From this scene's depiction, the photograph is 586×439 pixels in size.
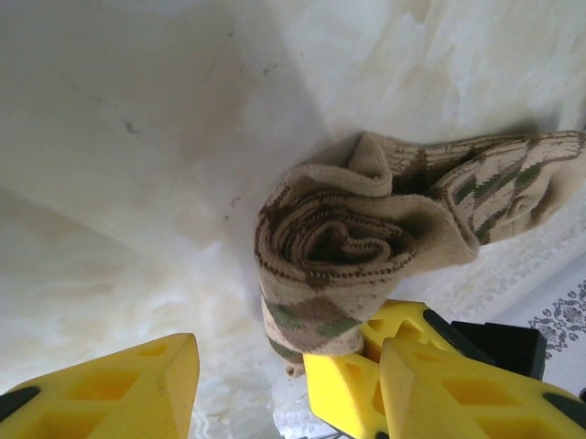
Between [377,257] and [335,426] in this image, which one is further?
[335,426]

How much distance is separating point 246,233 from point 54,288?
5.3cm

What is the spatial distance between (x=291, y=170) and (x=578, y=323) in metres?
0.833

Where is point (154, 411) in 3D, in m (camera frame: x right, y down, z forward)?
(-0.024, 0.035, 0.065)

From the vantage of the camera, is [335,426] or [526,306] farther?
[526,306]

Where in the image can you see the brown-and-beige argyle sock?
(357,241)

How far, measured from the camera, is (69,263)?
0.085 m

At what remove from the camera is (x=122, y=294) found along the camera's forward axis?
10.2cm

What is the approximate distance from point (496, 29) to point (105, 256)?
0.126 metres

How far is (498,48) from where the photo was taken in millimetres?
111

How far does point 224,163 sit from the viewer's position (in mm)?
88

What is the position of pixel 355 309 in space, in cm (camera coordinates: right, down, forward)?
(2.0, 2.5, 10.3)

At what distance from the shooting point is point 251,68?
0.074 meters

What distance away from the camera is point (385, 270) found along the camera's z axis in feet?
0.324

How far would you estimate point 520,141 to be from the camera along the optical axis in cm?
14.6

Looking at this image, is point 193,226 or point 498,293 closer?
point 193,226

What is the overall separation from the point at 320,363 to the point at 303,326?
34 millimetres

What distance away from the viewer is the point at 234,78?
7.4 cm
